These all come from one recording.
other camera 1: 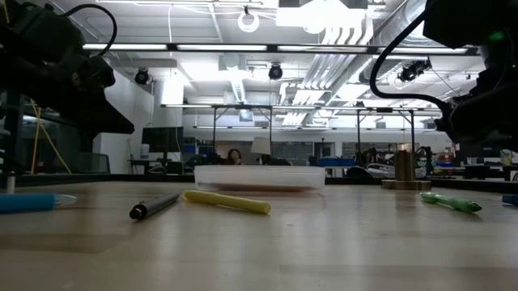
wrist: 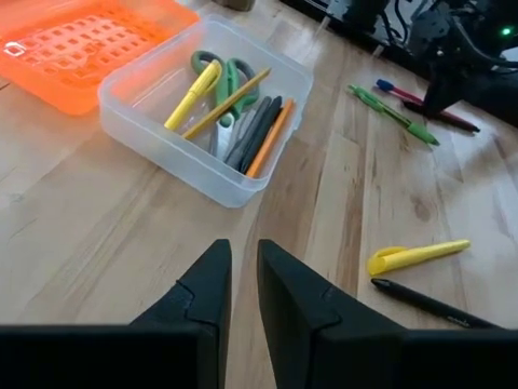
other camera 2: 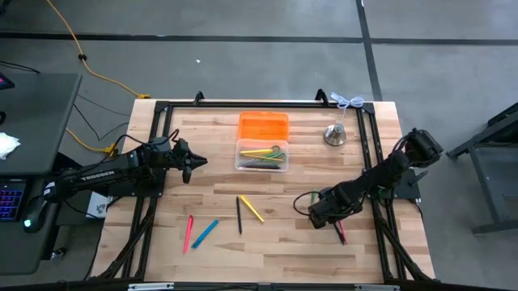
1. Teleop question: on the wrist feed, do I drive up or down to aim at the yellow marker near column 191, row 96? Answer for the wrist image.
Up
